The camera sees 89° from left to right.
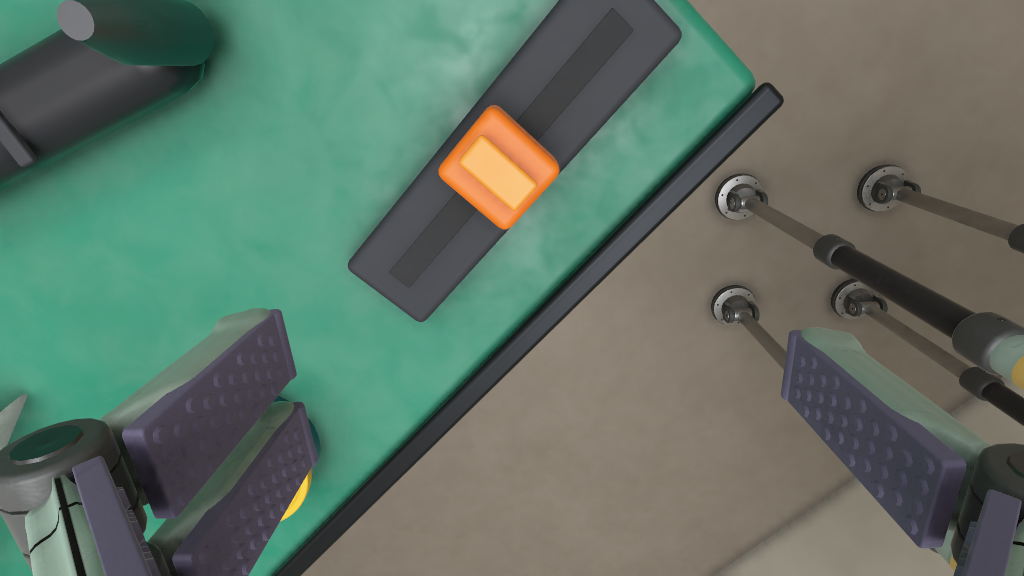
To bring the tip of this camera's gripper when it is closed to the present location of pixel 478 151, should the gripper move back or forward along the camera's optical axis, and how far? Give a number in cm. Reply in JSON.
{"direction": "forward", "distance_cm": 16.1}

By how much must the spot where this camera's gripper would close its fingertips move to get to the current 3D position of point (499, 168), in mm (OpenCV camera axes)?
(-14, -89, 164)

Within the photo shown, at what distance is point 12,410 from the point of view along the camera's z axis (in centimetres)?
42.6

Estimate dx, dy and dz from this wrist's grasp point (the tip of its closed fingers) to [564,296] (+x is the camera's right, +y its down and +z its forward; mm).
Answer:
(32, -15, 257)

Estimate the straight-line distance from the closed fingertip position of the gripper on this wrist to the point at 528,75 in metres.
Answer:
0.24

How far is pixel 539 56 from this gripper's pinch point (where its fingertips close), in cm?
24.5

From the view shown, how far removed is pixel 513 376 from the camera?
1.29m

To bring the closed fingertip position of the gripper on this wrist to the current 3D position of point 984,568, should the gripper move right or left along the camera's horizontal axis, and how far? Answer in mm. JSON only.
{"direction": "right", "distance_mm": 51}

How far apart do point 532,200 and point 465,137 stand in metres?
0.05

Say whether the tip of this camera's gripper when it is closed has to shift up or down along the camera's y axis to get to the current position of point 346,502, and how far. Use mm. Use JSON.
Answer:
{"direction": "down", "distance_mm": 172}

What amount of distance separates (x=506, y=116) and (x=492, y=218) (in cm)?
5.9

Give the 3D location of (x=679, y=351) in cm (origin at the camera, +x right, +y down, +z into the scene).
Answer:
(40.2, 15.3, 125.6)

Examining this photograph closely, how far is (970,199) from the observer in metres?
1.11

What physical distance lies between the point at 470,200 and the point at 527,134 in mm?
51

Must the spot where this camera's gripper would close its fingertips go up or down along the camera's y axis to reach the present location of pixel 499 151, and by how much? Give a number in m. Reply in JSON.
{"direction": "up", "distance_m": 0.098}

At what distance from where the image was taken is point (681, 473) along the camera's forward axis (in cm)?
139.8

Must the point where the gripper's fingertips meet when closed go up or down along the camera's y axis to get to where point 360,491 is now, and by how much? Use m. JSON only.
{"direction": "down", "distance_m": 0.159}

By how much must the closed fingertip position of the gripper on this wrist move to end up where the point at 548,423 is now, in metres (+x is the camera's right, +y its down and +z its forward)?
(0.087, 0.325, 1.208)

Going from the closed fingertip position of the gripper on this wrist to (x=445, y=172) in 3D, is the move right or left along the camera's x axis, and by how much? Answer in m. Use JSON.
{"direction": "left", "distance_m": 0.045}

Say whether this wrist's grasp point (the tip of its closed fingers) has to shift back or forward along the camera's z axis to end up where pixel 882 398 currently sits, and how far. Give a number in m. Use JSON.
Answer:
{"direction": "back", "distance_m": 0.034}
